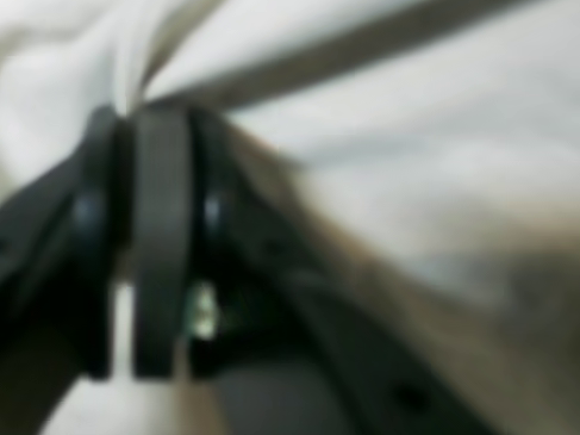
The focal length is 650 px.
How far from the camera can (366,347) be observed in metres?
0.074

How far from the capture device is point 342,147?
115 millimetres

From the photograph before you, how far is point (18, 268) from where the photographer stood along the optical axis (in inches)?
3.06

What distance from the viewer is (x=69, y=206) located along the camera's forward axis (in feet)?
0.303

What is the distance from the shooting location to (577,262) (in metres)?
0.125

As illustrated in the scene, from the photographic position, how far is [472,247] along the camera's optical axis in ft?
0.397

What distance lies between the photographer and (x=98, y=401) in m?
0.146

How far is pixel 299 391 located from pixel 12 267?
3.8cm

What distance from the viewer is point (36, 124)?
11.3cm

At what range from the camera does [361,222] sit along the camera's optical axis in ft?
0.392

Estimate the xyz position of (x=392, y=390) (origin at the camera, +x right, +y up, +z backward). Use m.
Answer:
(0.009, -0.017, -0.069)

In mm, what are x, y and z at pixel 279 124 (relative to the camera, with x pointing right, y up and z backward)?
(-2, 16, -114)

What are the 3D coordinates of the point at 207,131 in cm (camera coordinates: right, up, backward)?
(-1.4, 1.4, -10.7)
